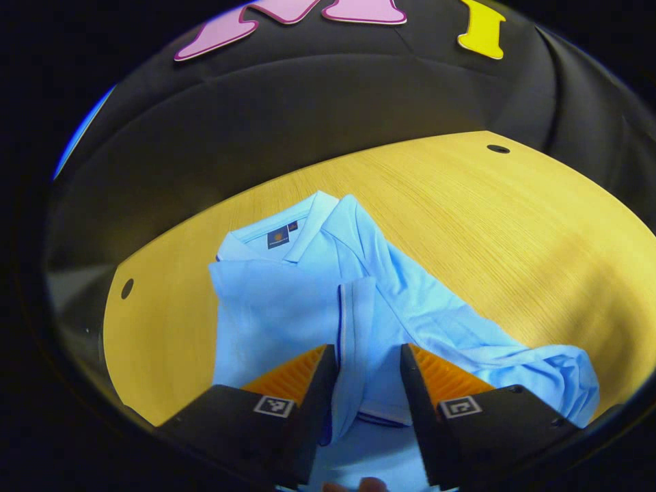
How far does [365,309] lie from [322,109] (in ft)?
1.08

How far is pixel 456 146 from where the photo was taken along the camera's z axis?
32.3 centimetres

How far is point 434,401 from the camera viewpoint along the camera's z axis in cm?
5.9

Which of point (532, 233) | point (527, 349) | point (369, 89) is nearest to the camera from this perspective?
point (527, 349)

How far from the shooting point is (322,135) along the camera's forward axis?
1.079 ft

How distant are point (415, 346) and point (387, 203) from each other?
6.90 inches

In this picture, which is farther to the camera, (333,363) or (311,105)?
(311,105)

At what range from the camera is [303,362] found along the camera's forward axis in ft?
0.36

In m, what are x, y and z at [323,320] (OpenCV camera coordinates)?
(-0.005, 0.064, 0.157)

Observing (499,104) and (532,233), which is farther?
(499,104)

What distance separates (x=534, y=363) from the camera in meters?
0.07

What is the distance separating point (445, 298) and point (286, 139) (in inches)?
13.30

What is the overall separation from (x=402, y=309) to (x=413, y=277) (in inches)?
1.18

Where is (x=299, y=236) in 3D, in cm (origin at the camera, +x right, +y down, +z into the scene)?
(-3.1, -1.2, 23.5)

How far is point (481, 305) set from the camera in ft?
0.41

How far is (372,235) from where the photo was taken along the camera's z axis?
0.19 m

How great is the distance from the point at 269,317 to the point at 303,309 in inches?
1.26

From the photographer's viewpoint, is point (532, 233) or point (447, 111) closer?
point (532, 233)

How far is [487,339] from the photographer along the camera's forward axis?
9.8cm

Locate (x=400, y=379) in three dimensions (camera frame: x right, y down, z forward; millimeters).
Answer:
(41, 96, 108)

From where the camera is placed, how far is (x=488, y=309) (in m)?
0.12

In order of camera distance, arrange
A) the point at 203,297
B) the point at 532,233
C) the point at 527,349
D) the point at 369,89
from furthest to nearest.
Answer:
the point at 369,89
the point at 203,297
the point at 532,233
the point at 527,349

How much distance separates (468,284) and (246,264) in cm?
21.3
